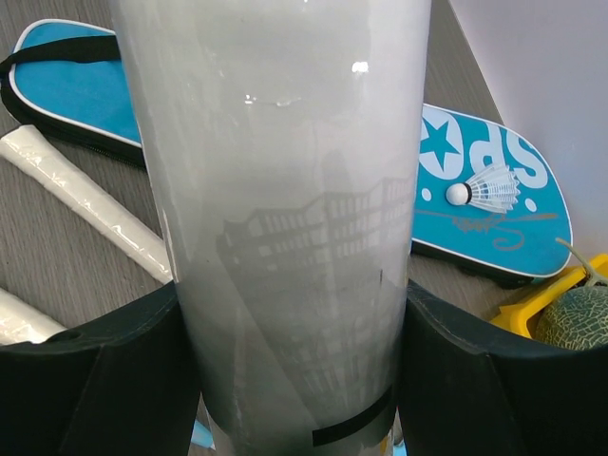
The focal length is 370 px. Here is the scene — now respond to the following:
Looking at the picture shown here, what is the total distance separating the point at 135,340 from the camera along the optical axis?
7.5 cm

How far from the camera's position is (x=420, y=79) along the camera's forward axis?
2.86 inches

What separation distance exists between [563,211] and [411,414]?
58.3cm

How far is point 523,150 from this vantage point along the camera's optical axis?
1.851 feet

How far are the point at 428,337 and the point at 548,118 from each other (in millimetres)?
624

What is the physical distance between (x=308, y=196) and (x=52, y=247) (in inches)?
10.93

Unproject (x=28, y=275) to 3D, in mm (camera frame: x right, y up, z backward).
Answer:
(-195, -34, -260)

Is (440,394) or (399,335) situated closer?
(440,394)

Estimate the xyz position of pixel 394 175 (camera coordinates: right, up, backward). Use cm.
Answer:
(1.8, 1.0, -7.4)

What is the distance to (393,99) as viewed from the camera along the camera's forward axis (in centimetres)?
6.7

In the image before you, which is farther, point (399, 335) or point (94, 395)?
point (399, 335)

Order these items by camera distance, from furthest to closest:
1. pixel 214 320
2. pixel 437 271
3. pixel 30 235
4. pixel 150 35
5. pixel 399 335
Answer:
pixel 437 271
pixel 30 235
pixel 399 335
pixel 214 320
pixel 150 35

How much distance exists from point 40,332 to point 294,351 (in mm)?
232

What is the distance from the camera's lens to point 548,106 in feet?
1.86

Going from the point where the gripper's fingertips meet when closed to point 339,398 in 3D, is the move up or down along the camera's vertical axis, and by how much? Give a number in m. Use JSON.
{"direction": "down", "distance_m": 0.023}

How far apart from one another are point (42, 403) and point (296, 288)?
0.04 meters

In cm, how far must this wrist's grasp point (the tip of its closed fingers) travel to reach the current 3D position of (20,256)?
22.8

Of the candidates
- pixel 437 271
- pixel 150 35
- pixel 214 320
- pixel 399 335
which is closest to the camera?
pixel 150 35

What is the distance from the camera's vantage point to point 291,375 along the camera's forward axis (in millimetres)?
82

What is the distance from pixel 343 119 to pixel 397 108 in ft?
0.04

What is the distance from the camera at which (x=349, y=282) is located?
0.252 ft

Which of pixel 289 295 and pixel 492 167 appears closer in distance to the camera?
pixel 289 295

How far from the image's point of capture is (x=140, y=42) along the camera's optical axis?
61 millimetres

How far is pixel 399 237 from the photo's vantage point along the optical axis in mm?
84

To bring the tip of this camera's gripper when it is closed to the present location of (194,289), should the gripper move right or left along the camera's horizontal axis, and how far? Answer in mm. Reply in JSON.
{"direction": "left", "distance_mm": 21}

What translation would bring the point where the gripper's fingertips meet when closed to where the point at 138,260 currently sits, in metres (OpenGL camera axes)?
(-0.125, -0.007, -0.133)

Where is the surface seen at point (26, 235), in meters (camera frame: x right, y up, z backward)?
(-0.202, -0.005, -0.266)
